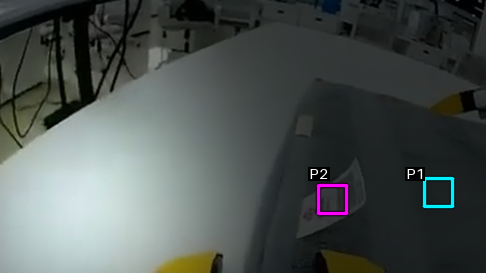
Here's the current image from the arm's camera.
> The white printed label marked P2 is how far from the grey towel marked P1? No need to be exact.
13 cm.
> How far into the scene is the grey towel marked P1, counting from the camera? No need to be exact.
21 cm.
